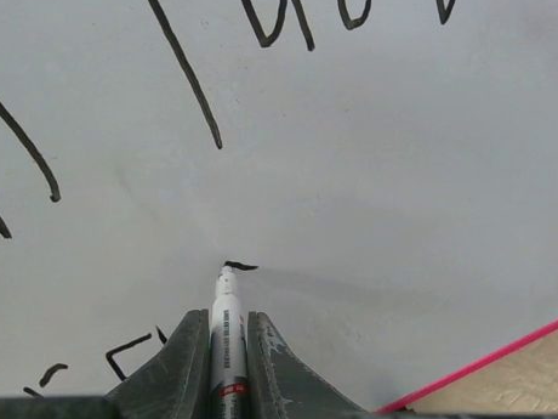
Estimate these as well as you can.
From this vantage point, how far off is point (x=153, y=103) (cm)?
Roughly 16.3cm.
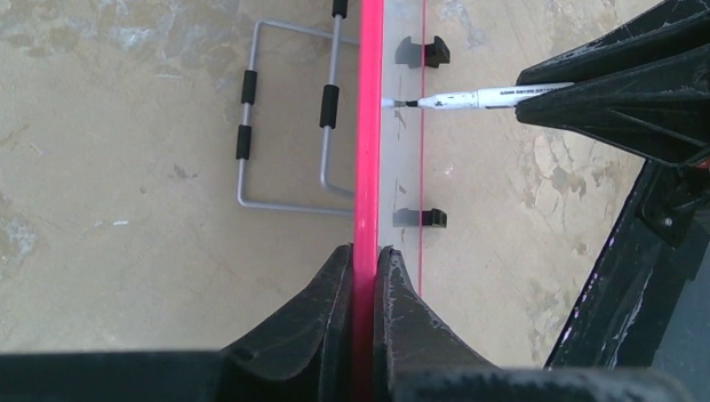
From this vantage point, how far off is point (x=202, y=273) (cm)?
Roughly 37.5cm.
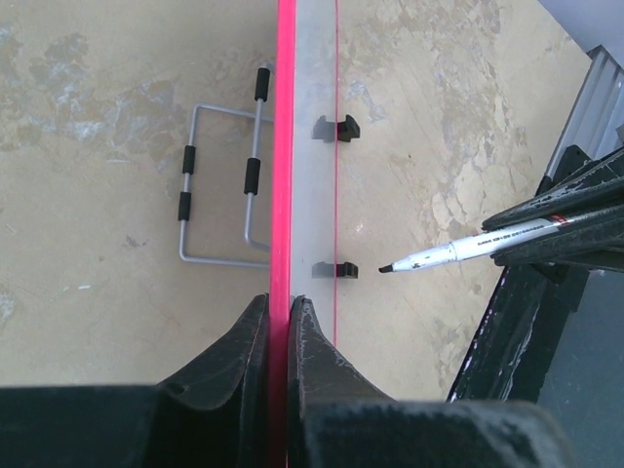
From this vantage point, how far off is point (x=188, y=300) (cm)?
Roughly 37.8cm.
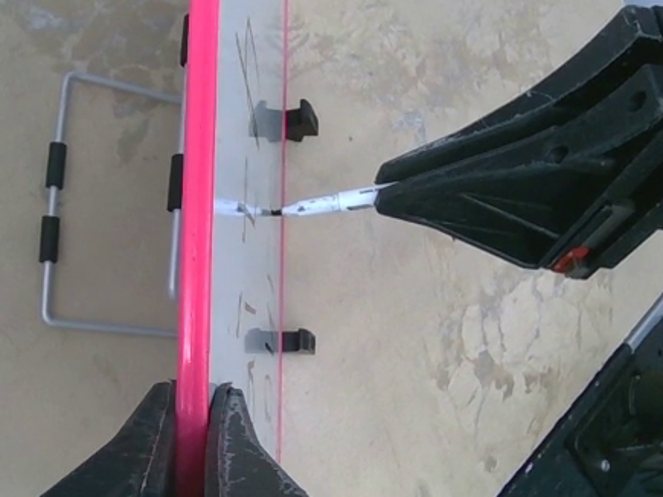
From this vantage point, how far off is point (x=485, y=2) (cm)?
Roughly 61.8cm.
